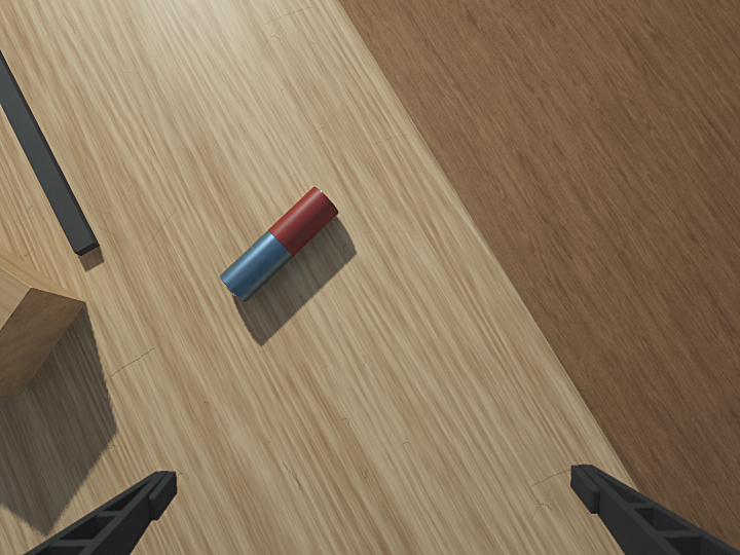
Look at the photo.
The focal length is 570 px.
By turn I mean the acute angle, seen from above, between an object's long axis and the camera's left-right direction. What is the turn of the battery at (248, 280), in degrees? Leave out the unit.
45
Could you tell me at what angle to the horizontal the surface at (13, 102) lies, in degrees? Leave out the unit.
0
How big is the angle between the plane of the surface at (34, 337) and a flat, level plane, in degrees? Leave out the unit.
90
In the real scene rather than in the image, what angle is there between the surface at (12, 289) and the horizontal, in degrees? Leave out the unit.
0
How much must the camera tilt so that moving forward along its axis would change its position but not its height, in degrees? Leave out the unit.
79
